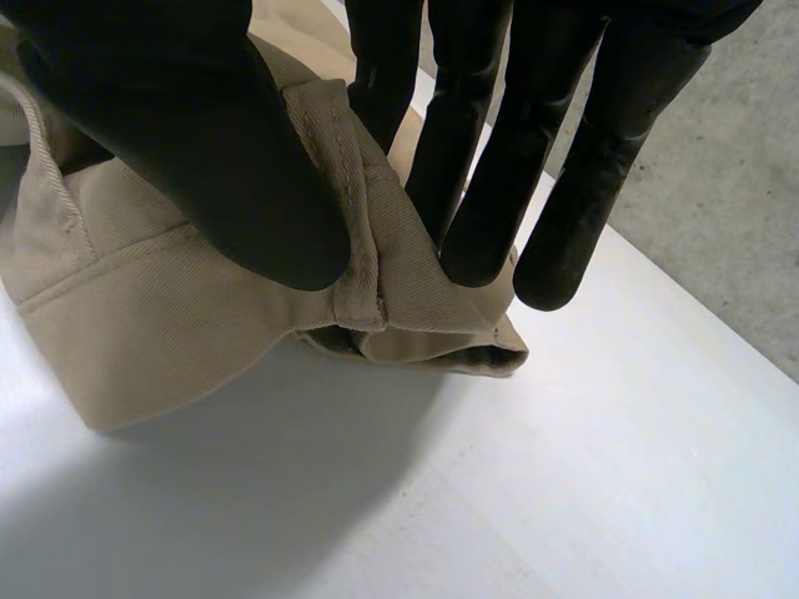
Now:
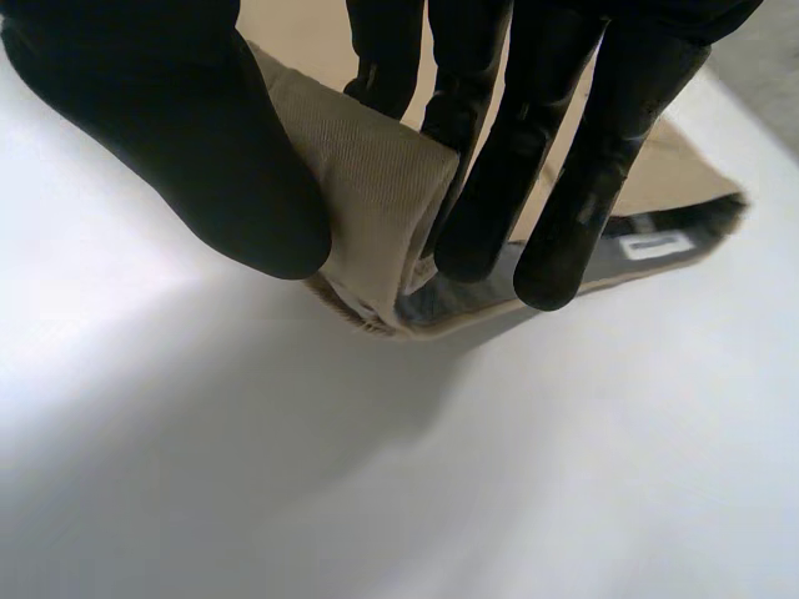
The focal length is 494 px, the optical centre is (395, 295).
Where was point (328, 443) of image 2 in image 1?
out of view
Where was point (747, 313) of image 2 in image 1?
[657, 411]
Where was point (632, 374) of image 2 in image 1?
[576, 502]
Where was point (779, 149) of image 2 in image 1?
[636, 249]
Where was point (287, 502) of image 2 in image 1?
out of view
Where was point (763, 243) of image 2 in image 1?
[650, 338]
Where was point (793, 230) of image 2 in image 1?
[668, 322]
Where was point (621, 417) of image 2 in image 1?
[577, 557]
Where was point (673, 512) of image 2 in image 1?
out of view
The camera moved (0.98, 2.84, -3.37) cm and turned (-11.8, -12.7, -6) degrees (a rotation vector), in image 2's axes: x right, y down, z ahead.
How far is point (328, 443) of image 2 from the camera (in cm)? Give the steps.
Match in image 1: out of view, so can't triangulate
Depth by eye ≈ 24.6 cm
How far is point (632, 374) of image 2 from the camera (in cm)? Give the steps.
Match in image 1: (576, 502)
Lens distortion: small
Without the rotation = (576, 502) rotated by (11.8, 12.7, 6) degrees = (676, 429)
Disparity in y = 429 − 374 = 55 px
Pixels from centre = 429 − 295 = 134 px
Depth = (focal length × move down − pixels from centre × move ahead) ÷ disparity = (494 × 2.84 − 134 × (-3.37)) ÷ 55 = (1402.96 − (-451.58)) ÷ 55 = 1854.54 ÷ 55 = 33.7 cm
